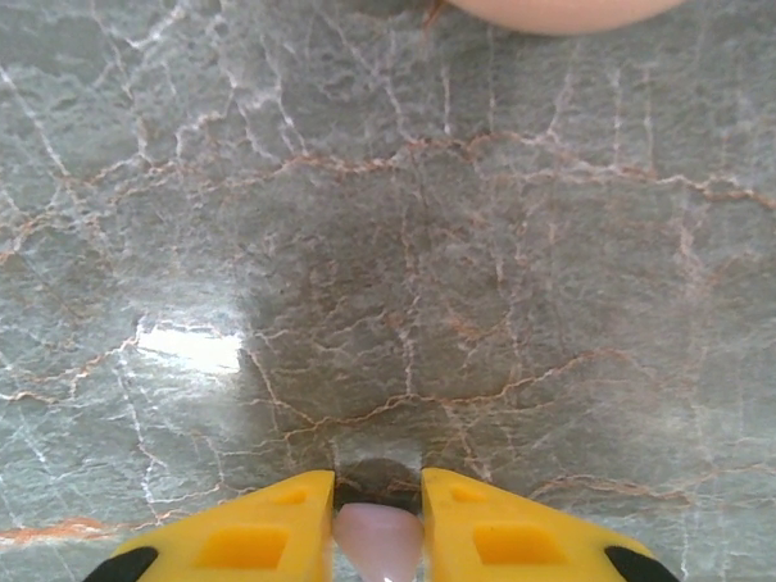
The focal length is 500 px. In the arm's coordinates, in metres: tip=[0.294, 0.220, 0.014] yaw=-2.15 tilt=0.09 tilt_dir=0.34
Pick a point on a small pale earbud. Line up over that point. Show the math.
Small pale earbud: pixel (377, 541)
Going straight down, the gripper lands at: (380, 491)
Offset right in the picture ≈ 0.000 m
Offset up in the picture ≈ -0.004 m
Picture right, in the arm's axes = (cos(yaw), sin(yaw)) = (cos(-2.15), sin(-2.15)) = (-0.547, -0.837)
Picture up, in the arm's axes = (-sin(yaw), cos(yaw)) = (0.837, -0.547)
Move = offset right × picture right + offset up × picture up = 0.000 × (-0.547, -0.837) + (-0.004) × (0.837, -0.547) = (-0.003, 0.002) m
Target = tip + move = (0.294, 0.220) + (-0.003, 0.002) = (0.291, 0.222) m
Length of the move = √((-0.003)² + 0.002²) = 0.004 m
Lined up before moving (within 0.02 m)? 0.004 < 0.02, so yes
